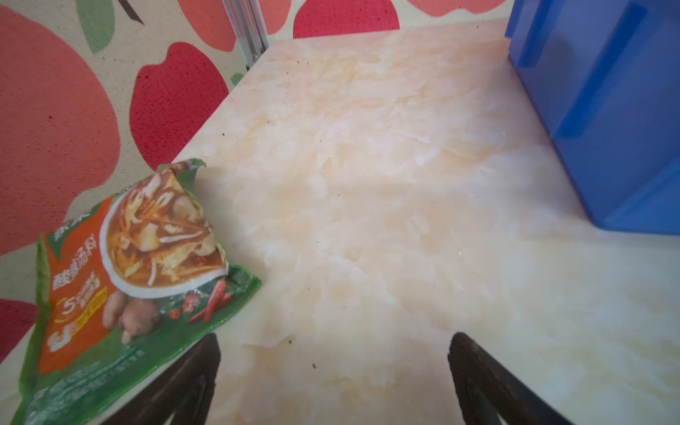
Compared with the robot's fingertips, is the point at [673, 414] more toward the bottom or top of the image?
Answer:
The point at [673, 414] is closer to the bottom edge than the robot's fingertips.
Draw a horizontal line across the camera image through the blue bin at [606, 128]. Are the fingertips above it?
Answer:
No.
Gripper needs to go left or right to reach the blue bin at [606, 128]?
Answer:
Easy: right.
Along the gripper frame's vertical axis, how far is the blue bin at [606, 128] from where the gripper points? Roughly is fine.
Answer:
Go 0.07 meters up.
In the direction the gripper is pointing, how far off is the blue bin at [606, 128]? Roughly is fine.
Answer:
Estimated 0.07 meters.
